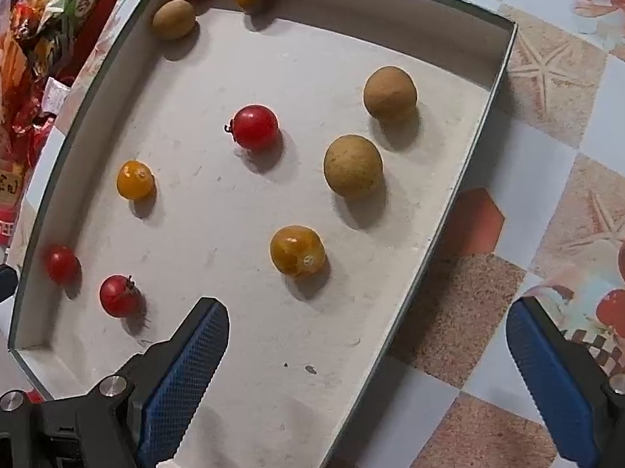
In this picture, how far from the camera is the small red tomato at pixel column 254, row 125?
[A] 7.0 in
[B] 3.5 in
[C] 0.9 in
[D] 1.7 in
[A] 7.0 in
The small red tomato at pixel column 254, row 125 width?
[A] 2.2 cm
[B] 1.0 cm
[A] 2.2 cm
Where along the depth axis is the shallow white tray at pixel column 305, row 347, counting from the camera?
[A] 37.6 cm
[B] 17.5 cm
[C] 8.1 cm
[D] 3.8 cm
[B] 17.5 cm
